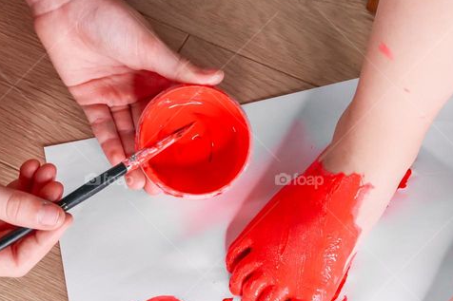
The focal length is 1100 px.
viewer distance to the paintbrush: 58 cm
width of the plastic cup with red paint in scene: 6 cm
